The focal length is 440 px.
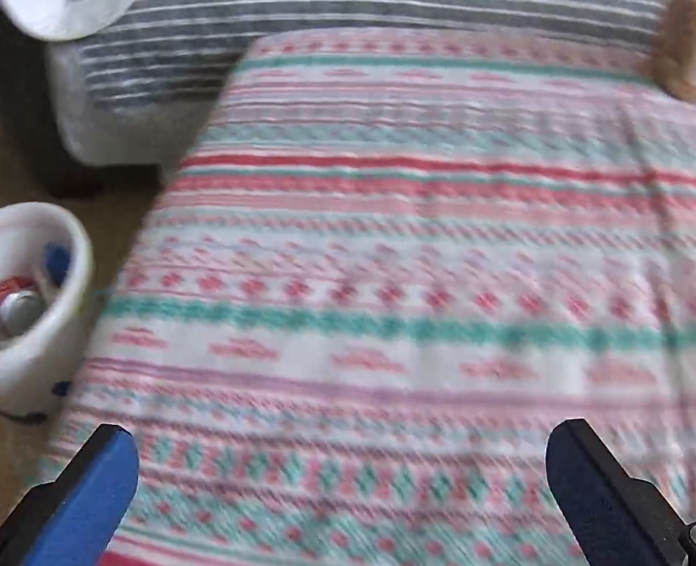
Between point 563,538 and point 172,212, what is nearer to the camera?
point 563,538

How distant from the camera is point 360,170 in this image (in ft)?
1.251

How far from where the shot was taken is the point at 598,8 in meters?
0.490

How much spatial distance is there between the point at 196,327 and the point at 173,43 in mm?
467

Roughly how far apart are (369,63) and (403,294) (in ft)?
0.938

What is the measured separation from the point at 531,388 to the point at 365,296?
0.115 metres

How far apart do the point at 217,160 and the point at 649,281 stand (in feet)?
1.145

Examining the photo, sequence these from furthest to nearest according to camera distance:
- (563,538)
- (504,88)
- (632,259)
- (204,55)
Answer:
1. (204,55)
2. (504,88)
3. (632,259)
4. (563,538)

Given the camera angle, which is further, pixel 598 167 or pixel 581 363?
pixel 598 167

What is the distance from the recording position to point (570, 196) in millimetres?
355

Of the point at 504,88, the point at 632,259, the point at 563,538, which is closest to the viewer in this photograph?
the point at 563,538

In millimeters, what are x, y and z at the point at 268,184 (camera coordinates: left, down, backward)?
(61, -75, -376)

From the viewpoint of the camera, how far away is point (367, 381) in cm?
27.4

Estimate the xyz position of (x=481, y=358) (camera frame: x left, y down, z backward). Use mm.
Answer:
(-78, 44, -280)

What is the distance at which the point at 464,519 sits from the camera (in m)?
0.222

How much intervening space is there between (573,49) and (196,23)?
0.469 metres

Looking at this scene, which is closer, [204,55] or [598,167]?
[598,167]

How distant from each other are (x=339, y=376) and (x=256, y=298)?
7.7 cm

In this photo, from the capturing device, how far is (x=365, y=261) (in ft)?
1.075

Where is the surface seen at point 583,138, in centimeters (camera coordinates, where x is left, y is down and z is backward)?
(-21.0, -12.7, -39.5)

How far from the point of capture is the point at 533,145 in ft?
1.287

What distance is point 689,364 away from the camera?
0.856ft

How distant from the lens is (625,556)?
2.72 inches
